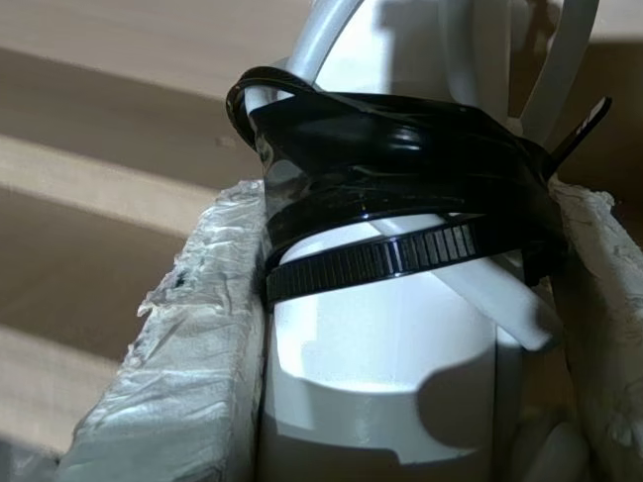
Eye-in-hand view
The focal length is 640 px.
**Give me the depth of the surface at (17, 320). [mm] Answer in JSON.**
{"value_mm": 167}

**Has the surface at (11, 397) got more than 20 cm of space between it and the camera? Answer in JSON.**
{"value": false}

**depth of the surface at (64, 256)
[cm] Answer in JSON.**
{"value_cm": 19.9}

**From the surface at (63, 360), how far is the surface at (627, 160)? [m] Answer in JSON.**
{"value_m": 0.241}

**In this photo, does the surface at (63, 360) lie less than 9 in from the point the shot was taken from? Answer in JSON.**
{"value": true}

